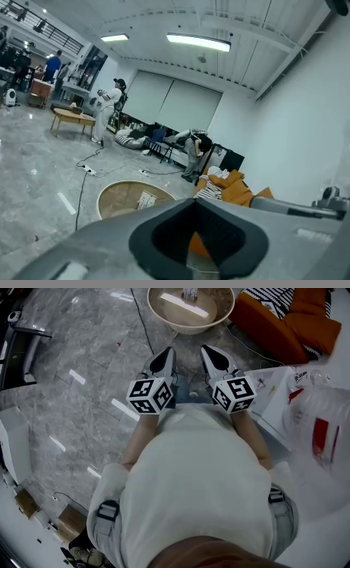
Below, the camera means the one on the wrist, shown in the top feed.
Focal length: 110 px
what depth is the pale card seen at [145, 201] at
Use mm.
approximately 619 mm
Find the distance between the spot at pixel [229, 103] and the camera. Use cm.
approximately 267.2 cm
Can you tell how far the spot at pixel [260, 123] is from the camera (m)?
approximately 1.918 m
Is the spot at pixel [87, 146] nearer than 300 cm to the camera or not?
yes
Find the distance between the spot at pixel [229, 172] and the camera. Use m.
approximately 1.939 m
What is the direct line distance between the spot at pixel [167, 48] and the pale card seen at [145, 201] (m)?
approximately 3.267 m
